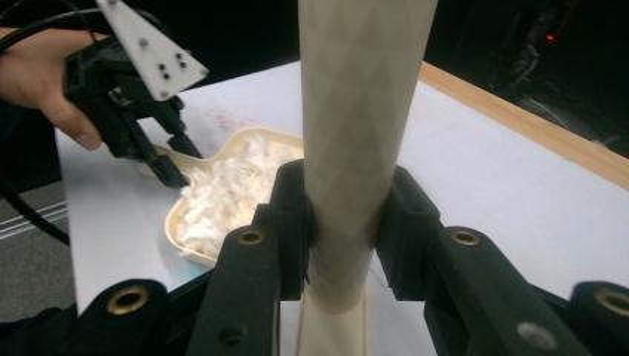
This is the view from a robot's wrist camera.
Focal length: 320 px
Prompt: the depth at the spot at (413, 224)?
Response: 7.7 cm

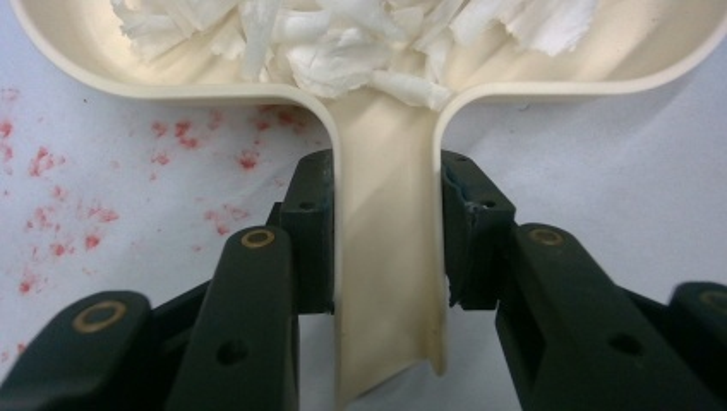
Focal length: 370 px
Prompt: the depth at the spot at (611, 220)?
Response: 11.0 cm

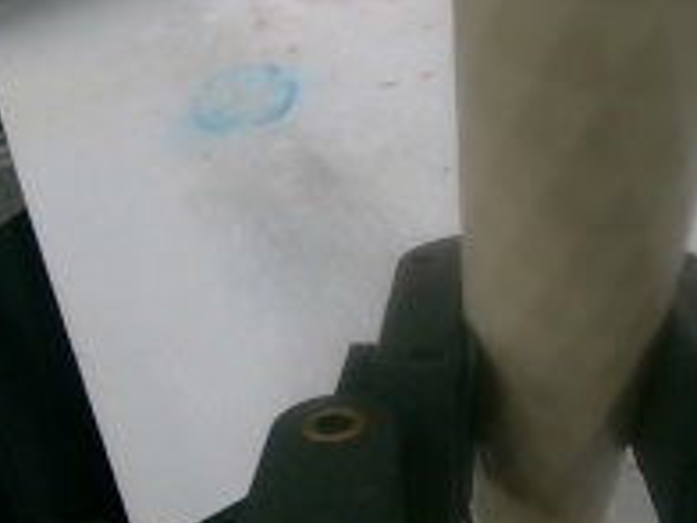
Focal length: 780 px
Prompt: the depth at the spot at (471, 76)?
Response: 6.6 cm

